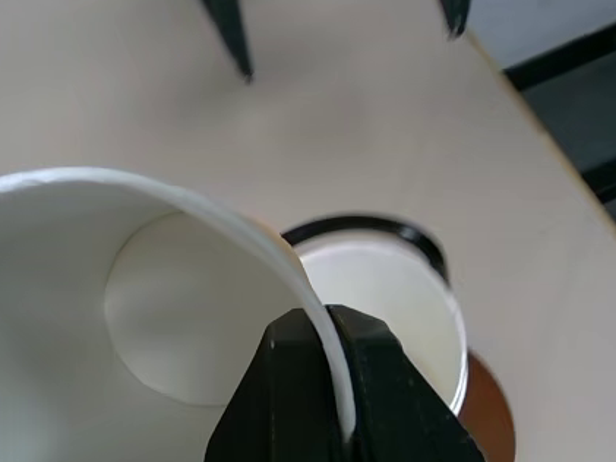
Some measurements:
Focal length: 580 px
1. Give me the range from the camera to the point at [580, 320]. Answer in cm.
~27.7 cm
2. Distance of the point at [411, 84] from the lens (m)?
~0.368 m
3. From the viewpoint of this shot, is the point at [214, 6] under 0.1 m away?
no
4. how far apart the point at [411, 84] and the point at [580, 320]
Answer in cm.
~17.3 cm
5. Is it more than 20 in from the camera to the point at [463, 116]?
no
